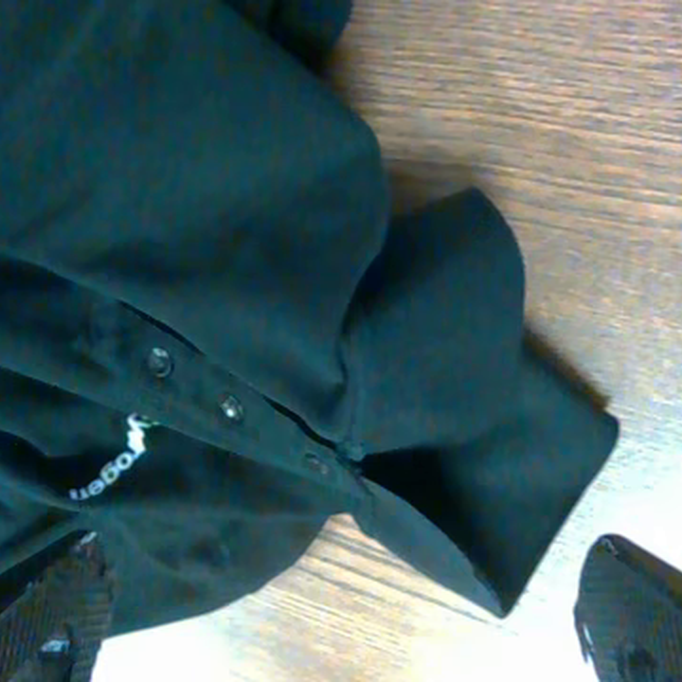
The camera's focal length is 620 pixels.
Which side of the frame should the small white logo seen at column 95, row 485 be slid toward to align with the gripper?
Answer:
Right.
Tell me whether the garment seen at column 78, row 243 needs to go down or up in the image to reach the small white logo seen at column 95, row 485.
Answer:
Down.
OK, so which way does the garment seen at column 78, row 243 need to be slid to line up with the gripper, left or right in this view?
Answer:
Right.
